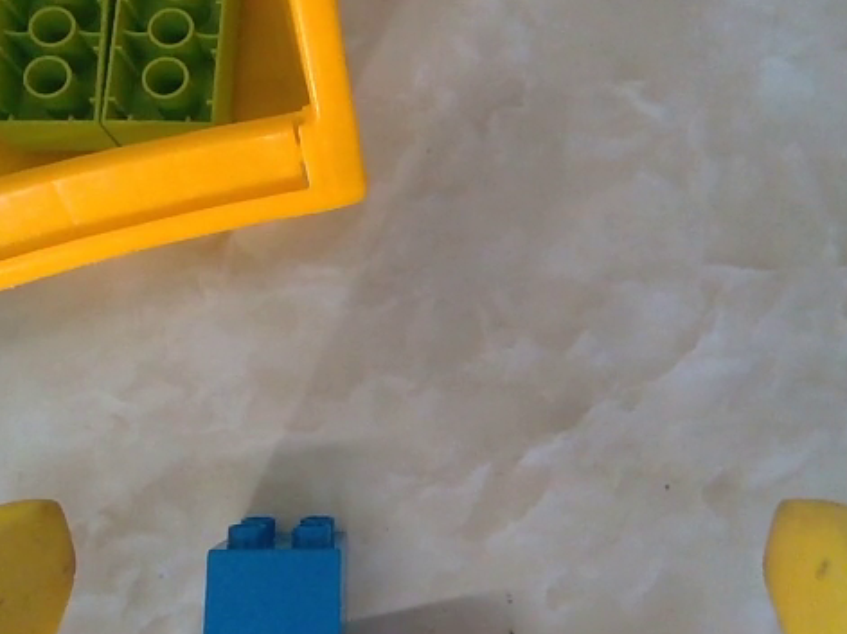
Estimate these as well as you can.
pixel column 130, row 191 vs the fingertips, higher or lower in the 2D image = higher
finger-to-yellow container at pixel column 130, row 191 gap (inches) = 4.9
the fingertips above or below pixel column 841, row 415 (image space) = below
